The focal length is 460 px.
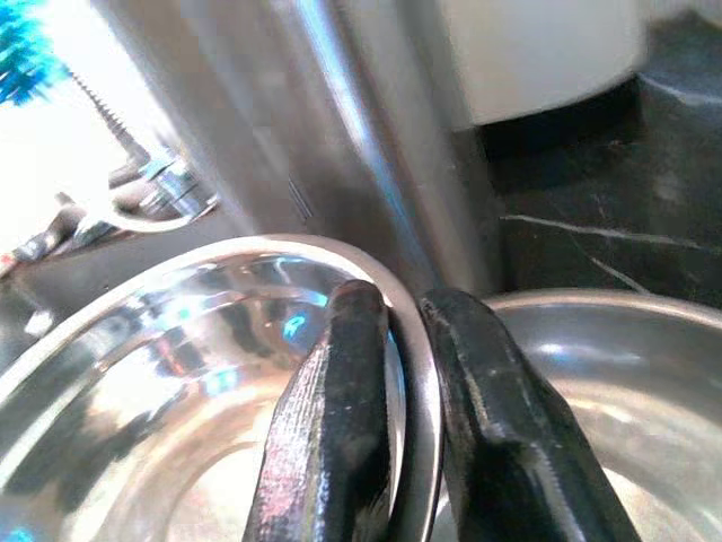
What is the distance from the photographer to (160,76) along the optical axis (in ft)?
0.538

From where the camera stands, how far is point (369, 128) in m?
0.156

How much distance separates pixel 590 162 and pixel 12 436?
1.003 feet

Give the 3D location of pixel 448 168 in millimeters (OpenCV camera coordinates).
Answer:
(34, -38, 173)

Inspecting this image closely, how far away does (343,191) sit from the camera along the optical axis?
0.173m

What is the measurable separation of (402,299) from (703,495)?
0.357 ft

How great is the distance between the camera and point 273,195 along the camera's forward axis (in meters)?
0.181

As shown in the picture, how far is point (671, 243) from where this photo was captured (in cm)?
20.8

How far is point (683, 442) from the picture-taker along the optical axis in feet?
0.446

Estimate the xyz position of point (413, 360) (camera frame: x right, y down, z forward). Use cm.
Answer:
(1.0, 1.8, 8.4)

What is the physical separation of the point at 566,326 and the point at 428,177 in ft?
0.240

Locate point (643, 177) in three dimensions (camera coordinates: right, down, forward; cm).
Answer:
(15.9, -4.9, 24.9)

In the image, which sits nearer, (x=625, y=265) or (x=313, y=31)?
(x=313, y=31)

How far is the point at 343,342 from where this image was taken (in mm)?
70

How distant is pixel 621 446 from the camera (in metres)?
0.145

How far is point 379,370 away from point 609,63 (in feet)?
1.000

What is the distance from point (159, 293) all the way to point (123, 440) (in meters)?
0.049

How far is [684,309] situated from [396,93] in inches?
4.51

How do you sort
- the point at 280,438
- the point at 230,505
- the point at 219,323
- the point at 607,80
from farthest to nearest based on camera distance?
the point at 607,80, the point at 219,323, the point at 230,505, the point at 280,438

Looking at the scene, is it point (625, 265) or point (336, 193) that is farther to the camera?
point (625, 265)

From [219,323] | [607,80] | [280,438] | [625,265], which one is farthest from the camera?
[607,80]

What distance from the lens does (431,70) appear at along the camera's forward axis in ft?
0.502

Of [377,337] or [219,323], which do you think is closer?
[377,337]
